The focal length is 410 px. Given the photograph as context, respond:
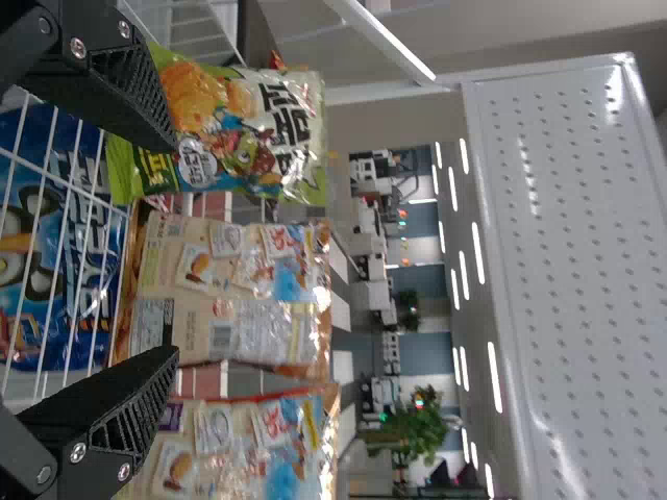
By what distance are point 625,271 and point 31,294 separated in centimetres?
57.2

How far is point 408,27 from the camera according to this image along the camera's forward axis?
1846mm

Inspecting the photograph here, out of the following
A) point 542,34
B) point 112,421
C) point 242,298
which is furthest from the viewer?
point 542,34

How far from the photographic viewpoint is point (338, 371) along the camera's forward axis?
600.3 cm

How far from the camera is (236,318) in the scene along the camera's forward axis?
37.1 centimetres

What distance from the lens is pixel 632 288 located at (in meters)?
0.395

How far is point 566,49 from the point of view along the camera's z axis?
1849mm

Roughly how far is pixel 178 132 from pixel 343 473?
6.004 meters

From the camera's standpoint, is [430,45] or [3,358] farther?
[430,45]

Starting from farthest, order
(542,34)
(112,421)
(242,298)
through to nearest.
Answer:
(542,34) → (242,298) → (112,421)

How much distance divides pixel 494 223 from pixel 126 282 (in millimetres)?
365

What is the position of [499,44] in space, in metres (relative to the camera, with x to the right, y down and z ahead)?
(0.715, -0.903, 1.803)

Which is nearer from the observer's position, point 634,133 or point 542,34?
point 634,133

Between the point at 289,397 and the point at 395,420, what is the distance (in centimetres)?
746.8

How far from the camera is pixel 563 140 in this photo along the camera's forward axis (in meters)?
0.444

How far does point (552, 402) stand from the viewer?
0.378 meters

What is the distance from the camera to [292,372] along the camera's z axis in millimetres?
402

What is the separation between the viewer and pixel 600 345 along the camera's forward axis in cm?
38.5

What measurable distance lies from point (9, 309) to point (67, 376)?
0.082 metres

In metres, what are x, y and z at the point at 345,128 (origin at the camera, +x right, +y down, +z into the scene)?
(0.042, -0.684, 2.352)

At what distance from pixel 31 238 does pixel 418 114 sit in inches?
83.84

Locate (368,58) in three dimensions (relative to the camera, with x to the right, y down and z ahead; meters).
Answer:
(0.142, -0.890, 1.923)

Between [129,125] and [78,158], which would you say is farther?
[78,158]
